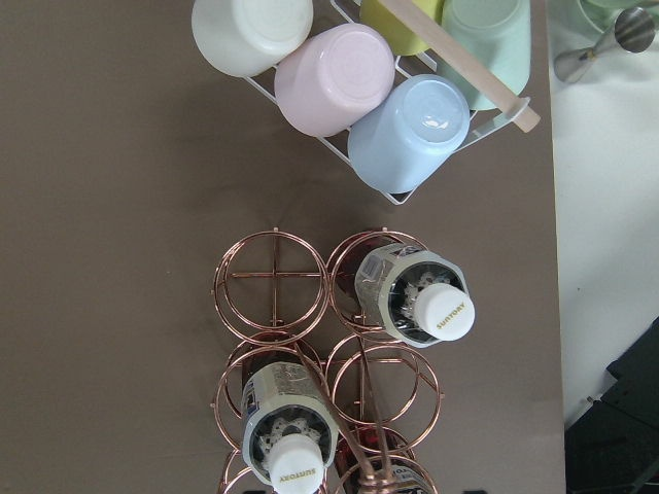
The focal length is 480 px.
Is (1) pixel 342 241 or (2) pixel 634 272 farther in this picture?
(2) pixel 634 272

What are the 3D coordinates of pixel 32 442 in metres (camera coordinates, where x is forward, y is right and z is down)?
(0.455, -0.284, 0.184)

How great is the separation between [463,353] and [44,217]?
0.43 m

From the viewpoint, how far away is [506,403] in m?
0.49

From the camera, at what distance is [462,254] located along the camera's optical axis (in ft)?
1.59

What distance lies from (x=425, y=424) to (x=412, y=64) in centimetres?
36.0

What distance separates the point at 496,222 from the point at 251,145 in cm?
25.6

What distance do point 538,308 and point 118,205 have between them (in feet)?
1.41

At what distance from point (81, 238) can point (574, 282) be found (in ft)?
2.13

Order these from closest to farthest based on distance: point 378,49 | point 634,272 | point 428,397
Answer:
point 378,49 → point 428,397 → point 634,272

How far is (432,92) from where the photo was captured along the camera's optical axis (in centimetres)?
31.6

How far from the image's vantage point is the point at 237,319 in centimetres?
46.8

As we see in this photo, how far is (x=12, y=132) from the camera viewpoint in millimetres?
442

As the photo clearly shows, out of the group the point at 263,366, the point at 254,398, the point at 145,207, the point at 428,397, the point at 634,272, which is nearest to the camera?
the point at 254,398

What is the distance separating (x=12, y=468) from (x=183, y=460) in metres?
0.16

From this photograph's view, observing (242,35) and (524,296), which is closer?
(242,35)

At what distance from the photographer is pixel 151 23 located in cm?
45.0

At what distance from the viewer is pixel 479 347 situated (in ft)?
1.60

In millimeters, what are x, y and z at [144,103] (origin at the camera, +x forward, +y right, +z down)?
(452, -175, -138)

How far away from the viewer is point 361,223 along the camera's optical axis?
474 mm

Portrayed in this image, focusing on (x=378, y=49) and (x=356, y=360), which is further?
(x=356, y=360)

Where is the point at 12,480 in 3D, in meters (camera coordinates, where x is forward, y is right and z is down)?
(0.454, -0.303, 0.220)

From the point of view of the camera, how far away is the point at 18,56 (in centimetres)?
44.0
